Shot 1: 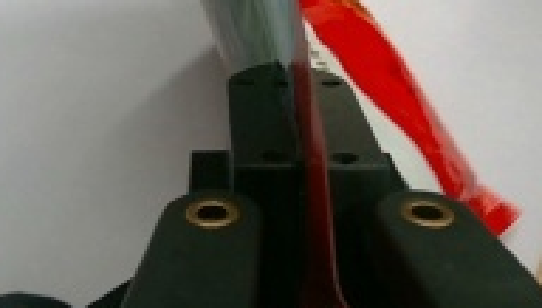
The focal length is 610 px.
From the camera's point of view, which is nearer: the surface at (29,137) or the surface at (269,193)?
The surface at (269,193).
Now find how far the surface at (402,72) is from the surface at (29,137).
15 centimetres.
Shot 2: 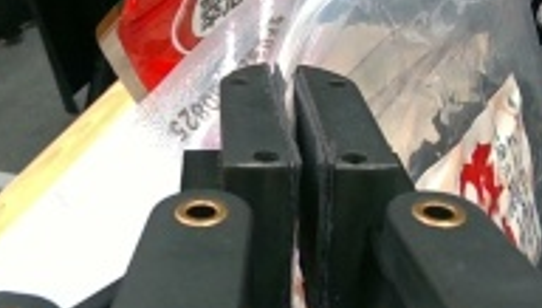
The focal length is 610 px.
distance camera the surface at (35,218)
52 centimetres.
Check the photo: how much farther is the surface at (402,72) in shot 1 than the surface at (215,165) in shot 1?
16 centimetres.
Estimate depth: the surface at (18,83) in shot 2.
234 centimetres.
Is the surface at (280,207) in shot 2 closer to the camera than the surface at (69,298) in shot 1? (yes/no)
Yes.
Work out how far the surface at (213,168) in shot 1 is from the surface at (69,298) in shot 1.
10 centimetres.
